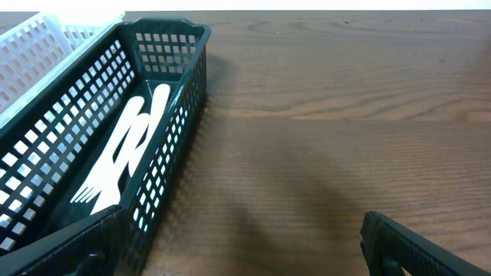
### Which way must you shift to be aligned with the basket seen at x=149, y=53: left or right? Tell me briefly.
left

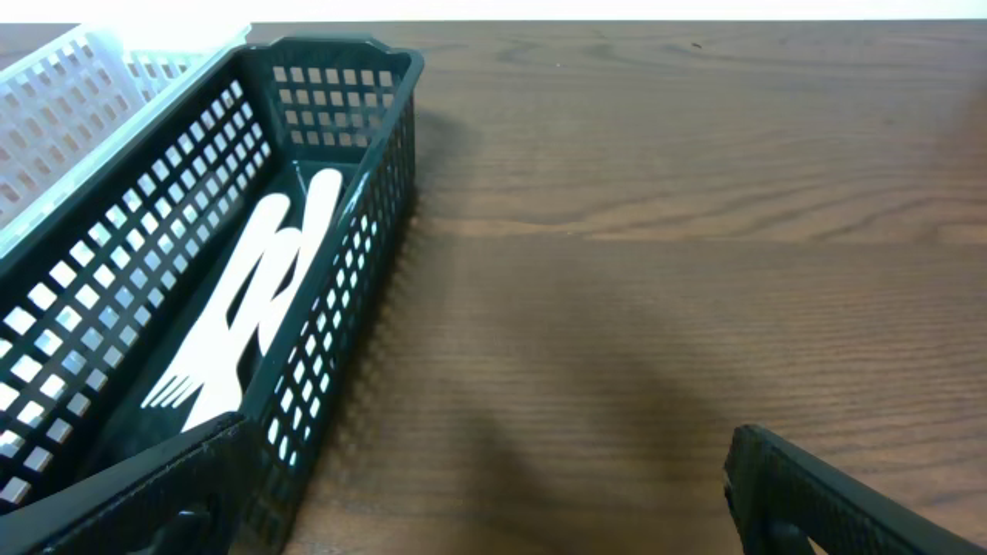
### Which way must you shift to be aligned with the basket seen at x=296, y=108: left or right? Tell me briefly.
left

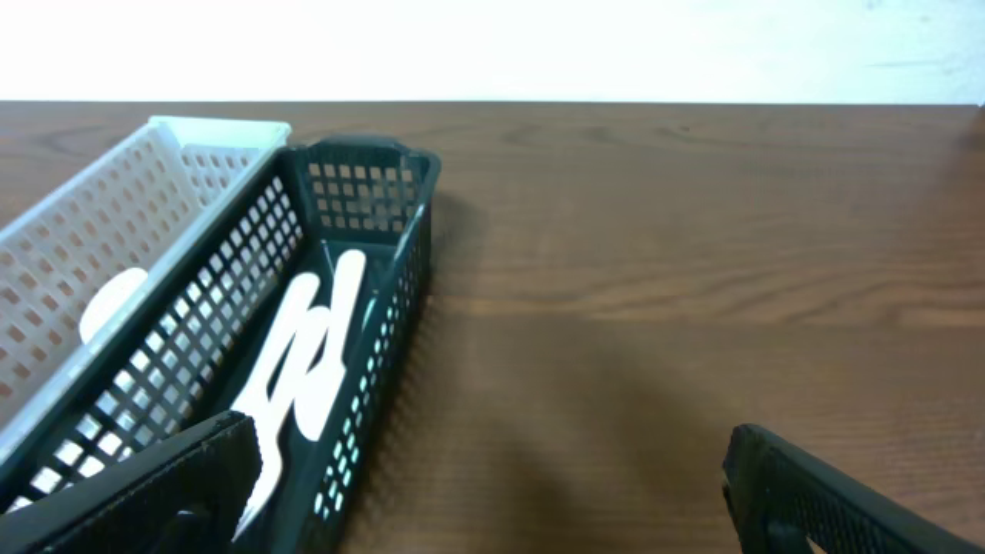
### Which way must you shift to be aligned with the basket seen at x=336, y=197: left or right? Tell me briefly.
left

